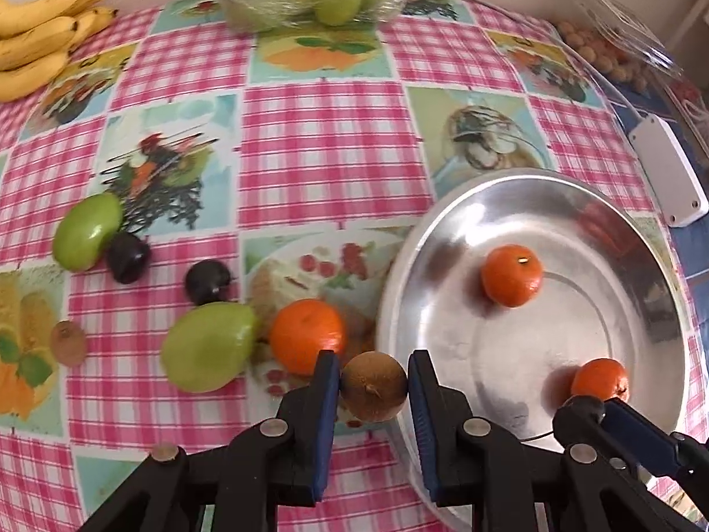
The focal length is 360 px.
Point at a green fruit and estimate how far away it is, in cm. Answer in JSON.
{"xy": [208, 346], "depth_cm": 14.6}
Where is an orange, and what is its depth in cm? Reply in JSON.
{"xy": [308, 325], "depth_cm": 15.8}
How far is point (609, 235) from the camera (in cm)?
21.9
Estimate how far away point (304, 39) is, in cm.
26.9
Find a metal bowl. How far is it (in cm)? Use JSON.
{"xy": [604, 299], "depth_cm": 22.0}
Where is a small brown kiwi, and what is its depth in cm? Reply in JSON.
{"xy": [372, 385], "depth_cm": 11.5}
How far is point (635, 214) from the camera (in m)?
0.258
